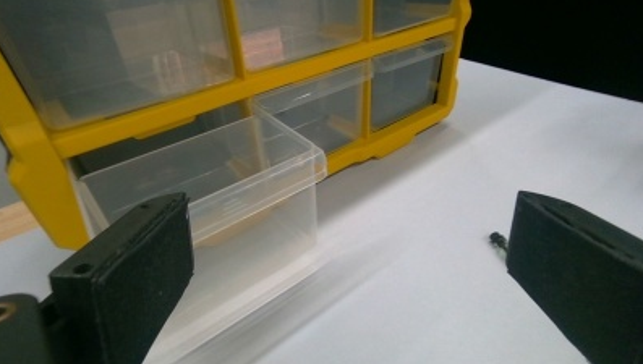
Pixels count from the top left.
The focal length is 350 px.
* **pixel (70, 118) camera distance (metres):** 0.190
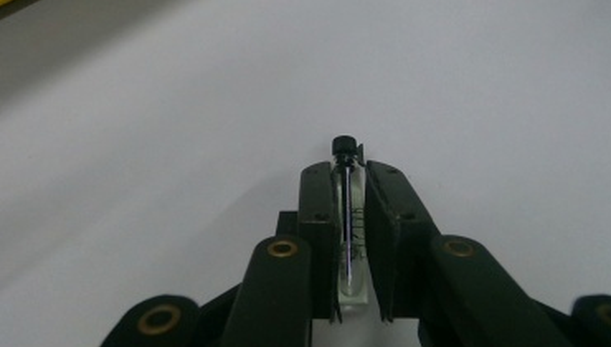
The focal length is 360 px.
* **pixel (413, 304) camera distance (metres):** 0.077
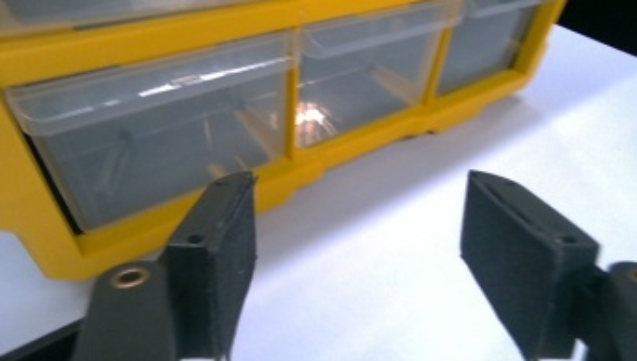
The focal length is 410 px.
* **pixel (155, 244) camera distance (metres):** 0.206
